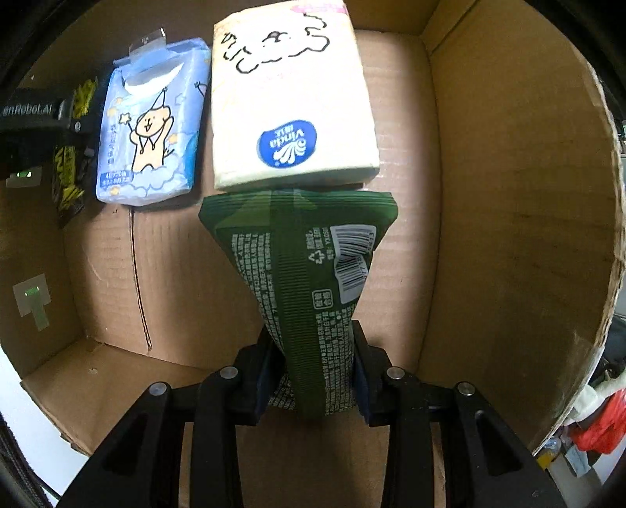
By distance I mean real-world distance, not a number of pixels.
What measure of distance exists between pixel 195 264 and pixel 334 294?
87 millimetres

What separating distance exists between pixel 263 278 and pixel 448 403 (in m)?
0.072

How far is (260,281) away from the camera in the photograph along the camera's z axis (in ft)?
0.231

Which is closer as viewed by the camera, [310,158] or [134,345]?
[310,158]

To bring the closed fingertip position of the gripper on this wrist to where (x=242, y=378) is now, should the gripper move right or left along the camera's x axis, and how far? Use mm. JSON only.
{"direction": "left", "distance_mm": 24}

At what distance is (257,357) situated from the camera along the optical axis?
0.262 feet

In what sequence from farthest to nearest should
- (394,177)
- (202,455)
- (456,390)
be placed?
(394,177)
(456,390)
(202,455)

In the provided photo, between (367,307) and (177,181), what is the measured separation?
0.111 metres

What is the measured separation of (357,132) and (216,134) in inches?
1.74

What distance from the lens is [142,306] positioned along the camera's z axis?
0.128 meters

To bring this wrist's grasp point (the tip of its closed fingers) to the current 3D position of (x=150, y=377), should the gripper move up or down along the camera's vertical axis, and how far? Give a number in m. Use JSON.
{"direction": "down", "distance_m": 0.041}

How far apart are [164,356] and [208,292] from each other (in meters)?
0.070

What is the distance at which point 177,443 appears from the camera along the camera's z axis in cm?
5.1

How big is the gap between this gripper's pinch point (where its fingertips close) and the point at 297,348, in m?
0.056

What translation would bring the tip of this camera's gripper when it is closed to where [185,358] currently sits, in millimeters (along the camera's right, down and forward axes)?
(-88, 28, 9)

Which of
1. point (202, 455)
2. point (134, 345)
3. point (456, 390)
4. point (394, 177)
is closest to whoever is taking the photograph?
point (202, 455)

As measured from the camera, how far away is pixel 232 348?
0.134 m

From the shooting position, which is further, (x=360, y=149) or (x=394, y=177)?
(x=394, y=177)

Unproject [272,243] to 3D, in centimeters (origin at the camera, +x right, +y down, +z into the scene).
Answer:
(-1.2, -0.6, 7.0)

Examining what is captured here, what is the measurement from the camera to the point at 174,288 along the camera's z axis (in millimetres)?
125

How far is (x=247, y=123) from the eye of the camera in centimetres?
6.2

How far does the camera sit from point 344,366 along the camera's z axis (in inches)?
3.16

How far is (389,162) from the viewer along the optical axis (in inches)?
4.04

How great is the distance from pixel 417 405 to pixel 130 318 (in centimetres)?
17.5

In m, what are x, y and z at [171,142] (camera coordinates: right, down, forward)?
(-0.064, -0.054, 0.086)

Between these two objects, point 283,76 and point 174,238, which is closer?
point 283,76

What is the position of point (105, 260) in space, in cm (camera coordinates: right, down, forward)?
(-14.1, -0.2, 11.9)
